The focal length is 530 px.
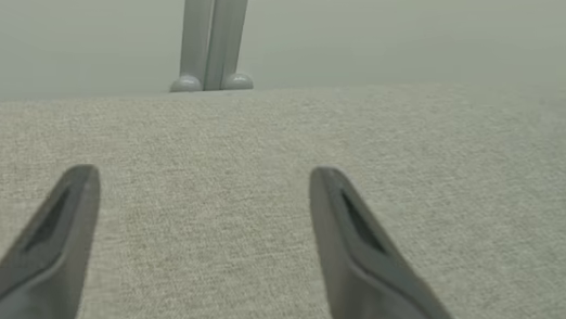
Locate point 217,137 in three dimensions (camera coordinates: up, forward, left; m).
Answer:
(0.012, 0.277, 0.035)

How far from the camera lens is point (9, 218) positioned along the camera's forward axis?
0.629 feet

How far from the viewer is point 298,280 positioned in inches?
7.66

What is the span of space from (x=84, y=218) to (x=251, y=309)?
0.338 feet

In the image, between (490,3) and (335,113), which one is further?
(490,3)

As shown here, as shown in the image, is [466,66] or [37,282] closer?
[37,282]

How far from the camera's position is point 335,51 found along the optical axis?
2.328 ft

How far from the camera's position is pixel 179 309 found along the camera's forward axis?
17.2 cm

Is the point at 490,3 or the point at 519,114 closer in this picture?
the point at 519,114

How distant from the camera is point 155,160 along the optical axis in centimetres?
24.7

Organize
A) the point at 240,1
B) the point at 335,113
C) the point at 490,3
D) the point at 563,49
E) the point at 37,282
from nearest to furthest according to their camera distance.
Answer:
the point at 37,282 → the point at 335,113 → the point at 240,1 → the point at 490,3 → the point at 563,49

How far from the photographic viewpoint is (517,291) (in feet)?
0.70

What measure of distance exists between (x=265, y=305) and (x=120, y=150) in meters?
0.11

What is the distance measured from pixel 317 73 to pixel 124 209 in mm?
536

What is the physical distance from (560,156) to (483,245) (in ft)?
0.38

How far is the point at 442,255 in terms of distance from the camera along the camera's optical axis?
0.22 metres

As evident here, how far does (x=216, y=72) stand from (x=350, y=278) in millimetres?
595

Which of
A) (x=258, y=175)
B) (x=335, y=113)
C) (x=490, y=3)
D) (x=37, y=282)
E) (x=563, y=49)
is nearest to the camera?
(x=37, y=282)

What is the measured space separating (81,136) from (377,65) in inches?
21.88

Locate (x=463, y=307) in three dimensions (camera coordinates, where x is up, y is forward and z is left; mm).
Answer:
(-52, 200, -63)

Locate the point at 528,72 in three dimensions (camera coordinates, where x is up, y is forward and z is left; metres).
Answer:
(0.133, 0.869, -0.366)

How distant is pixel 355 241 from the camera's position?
3.42 inches

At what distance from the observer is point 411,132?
318mm
